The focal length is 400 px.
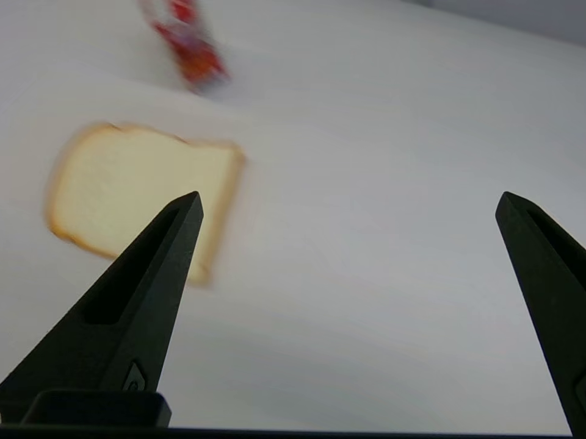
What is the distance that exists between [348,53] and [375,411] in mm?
319

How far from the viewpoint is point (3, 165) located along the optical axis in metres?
0.35

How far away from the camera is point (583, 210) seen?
1.108 feet

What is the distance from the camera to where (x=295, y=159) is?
13.92 inches

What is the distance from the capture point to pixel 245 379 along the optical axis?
30.9 centimetres

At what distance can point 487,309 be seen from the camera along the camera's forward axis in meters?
0.32

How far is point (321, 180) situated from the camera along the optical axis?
34.8 cm

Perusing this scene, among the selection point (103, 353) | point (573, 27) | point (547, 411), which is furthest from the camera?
point (573, 27)

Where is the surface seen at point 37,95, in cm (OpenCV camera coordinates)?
(-23.5, -11.4, 37.2)

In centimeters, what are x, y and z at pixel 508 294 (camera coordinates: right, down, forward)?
(18.1, 6.3, 32.1)

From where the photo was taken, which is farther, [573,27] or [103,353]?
[573,27]

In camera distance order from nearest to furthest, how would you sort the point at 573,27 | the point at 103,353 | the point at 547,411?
the point at 103,353, the point at 547,411, the point at 573,27

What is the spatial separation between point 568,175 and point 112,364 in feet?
1.31

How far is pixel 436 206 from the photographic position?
1.118ft

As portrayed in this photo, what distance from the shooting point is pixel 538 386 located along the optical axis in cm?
30.2

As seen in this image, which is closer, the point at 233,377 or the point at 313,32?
the point at 233,377

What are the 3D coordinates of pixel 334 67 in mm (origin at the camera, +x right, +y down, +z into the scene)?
(40, -145, 375)

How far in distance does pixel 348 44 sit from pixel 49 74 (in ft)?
0.93

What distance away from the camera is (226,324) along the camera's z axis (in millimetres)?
319

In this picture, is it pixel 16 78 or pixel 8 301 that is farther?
pixel 16 78

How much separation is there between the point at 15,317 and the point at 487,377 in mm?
379

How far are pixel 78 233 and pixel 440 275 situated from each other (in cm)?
30.0

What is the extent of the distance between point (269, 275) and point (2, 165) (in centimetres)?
25.4
